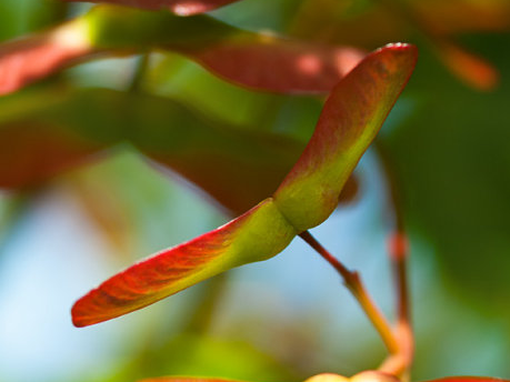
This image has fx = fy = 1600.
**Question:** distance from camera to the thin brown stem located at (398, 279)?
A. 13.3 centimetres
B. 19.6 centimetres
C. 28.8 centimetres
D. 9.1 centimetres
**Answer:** A. 13.3 centimetres

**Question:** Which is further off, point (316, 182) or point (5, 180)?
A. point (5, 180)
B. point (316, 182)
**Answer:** A. point (5, 180)

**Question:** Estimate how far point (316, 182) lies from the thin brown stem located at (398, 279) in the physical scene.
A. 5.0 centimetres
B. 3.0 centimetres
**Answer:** B. 3.0 centimetres

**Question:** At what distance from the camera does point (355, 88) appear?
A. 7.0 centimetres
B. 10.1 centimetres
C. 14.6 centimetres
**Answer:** B. 10.1 centimetres

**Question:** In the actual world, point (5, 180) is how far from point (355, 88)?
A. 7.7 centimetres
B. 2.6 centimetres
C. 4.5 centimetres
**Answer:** C. 4.5 centimetres

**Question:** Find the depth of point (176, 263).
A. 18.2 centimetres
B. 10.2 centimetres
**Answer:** B. 10.2 centimetres

